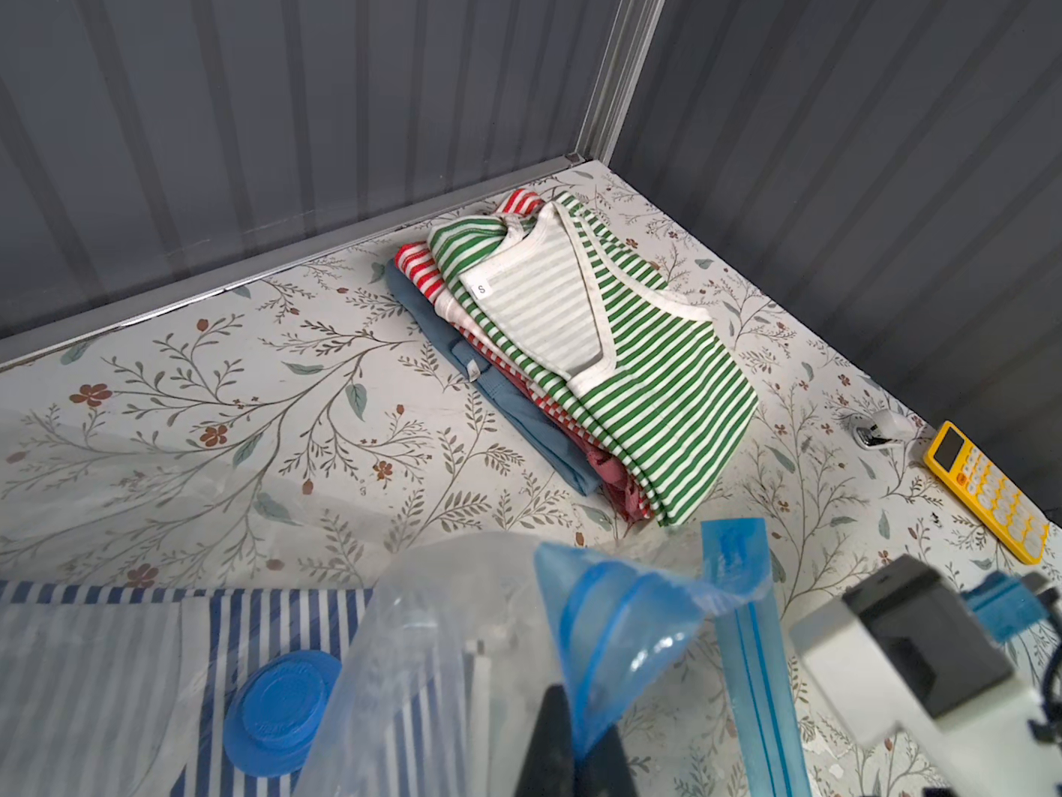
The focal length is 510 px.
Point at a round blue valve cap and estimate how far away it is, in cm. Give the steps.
Position in the image: (283, 711)
Opposite edges: (234, 694), (319, 726)
Apparent size = √((319 − 234)² + (726 − 694)²) = 91 px
Real size ≈ 4.5 cm
Depth = focal length × real size / apparent size = 510 × 4.5 / 91 = 25.2 cm
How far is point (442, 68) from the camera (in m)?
0.468
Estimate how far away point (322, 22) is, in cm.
36.7
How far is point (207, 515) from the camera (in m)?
0.299
